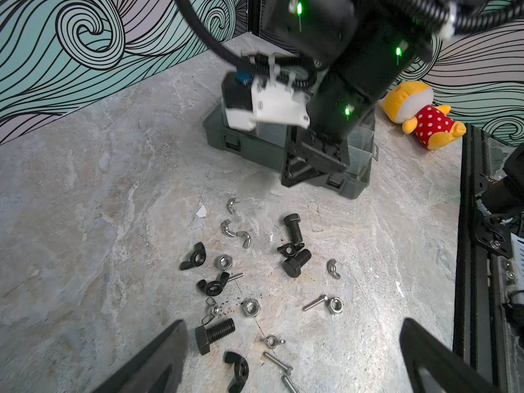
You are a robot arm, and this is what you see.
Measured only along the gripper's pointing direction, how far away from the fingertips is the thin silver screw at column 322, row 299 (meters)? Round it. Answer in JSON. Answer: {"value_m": 0.15}
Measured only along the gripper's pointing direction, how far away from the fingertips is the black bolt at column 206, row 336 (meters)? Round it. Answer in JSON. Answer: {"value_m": 0.09}
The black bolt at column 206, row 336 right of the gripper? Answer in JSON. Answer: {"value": false}
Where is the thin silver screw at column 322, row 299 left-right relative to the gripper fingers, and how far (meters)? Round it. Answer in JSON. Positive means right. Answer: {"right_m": 0.04}
